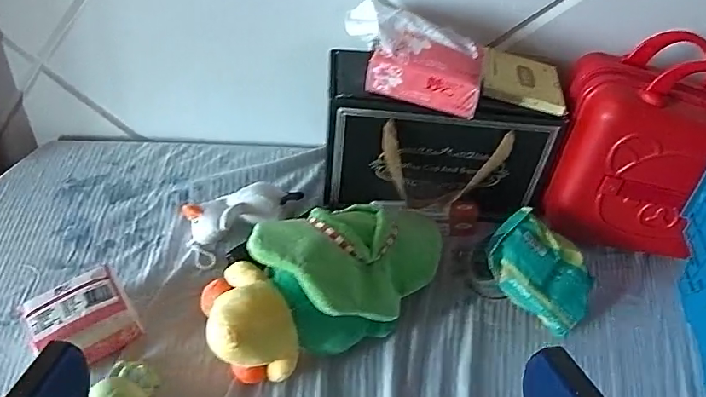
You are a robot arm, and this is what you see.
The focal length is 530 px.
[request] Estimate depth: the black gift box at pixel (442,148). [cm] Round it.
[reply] Approx. 59 centimeters.
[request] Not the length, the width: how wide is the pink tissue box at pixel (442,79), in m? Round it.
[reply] Approx. 0.07 meters.
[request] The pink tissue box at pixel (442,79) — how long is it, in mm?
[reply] Approx. 119 millimeters.
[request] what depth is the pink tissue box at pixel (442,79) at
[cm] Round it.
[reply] Approx. 51 centimeters.
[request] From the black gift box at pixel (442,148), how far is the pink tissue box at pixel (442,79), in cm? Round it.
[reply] Approx. 10 centimeters.
